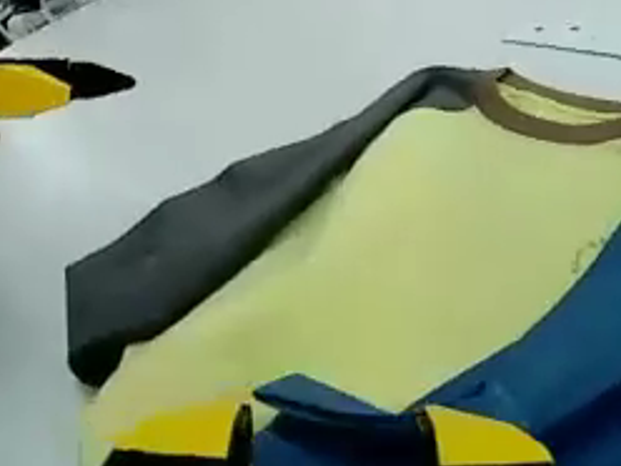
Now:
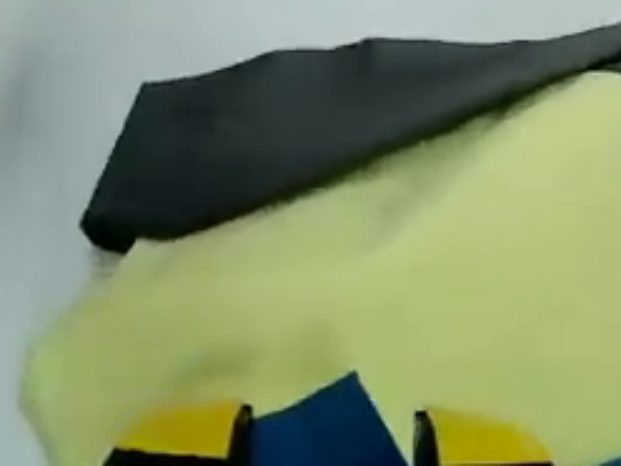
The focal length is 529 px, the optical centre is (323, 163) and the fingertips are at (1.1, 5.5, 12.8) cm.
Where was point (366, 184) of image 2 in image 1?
[274, 250]
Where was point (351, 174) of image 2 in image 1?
[259, 253]
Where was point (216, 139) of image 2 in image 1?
[153, 268]
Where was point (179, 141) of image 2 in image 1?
[129, 278]
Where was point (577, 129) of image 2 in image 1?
[406, 149]
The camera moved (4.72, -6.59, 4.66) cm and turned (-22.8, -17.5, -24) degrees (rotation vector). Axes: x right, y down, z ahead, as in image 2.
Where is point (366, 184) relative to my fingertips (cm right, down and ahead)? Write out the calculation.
Same point in image 1: (274, 250)
Lens distortion: small
Without the rotation = (274, 250) rotated by (22.8, 17.5, 24) degrees = (448, 47)
Disparity in y = 47 - 184 = -137 px
Pixels from centre = 47 - 163 = -116 px
Depth = (focal length * move down - pixels from centre * move ahead) / disparity = (529 * (-6.59) - (-116) * 4.66) / (-137) = (-3486.11 - (-540.56)) / (-137) = -2945.55 / (-137) = 21.5 cm
Right of the camera = (x - centre x) * depth / focal length = (366 - 323) * 21.5 / 529 = 1.7 cm
Down from the camera = (y - centre y) * depth / focal length = (184 - 163) * 21.5 / 529 = 0.9 cm
Offset = (right, down, depth) - fingertips = (1.7, 0.9, 21.5) - (1.1, 5.5, 12.8) = (0.6, -4.6, 8.7) cm
Between the fingers? no
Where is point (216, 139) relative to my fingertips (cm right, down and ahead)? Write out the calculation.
Same point in image 1: (153, 268)
Lens distortion: small
Without the rotation = (153, 268) rotated by (22.8, 17.5, 24) degrees = (333, 16)
Disparity in y = 16 - 139 = -123 px
Pixels from centre = 16 - 163 = -147 px
Depth = (focal length * move down - pixels from centre * move ahead) / disparity = (529 * (-6.59) - (-147) * 4.66) / (-123) = (-3486.11 - (-685.02)) / (-123) = -2801.09 / (-123) = 22.8 cm
Right of the camera = (x - centre x) * depth / focal length = (216 - 323) * 22.8 / 529 = -4.6 cm
Down from the camera = (y - centre y) * depth / focal length = (139 - 163) * 22.8 / 529 = -1.0 cm
Offset = (right, down, depth) - fingertips = (-4.6, -1.0, 22.8) - (1.1, 5.5, 12.8) = (-5.7, -6.5, 10.0) cm
Between the fingers? no
